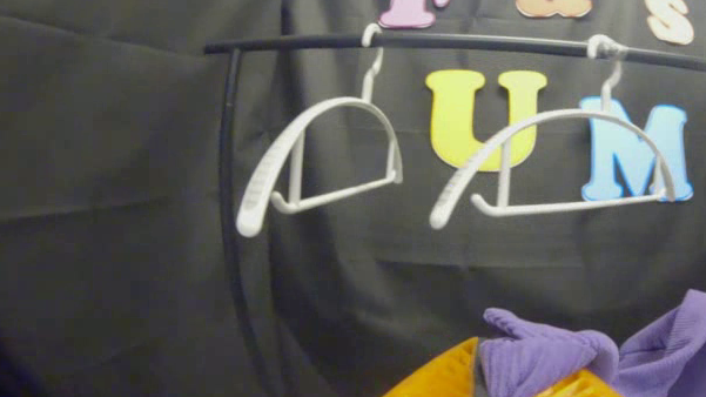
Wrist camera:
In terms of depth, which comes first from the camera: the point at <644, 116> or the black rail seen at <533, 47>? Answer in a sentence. Comparing how far the point at <644, 116> and the black rail seen at <533, 47> are from the camera, the nearer is the black rail seen at <533, 47>.
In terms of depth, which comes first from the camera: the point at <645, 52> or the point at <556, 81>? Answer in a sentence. Comparing how far the point at <645, 52> and the point at <556, 81> are from the camera, the nearer is the point at <645, 52>.
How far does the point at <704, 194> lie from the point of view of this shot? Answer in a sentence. The z-distance from the camera to the point at <704, 194> is 664 millimetres.
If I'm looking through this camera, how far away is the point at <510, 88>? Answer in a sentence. The photo places the point at <510, 88> at a depth of 904 millimetres.
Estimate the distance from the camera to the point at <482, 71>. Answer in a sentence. Seen from the camera, the point at <482, 71> lies at a depth of 941 millimetres.
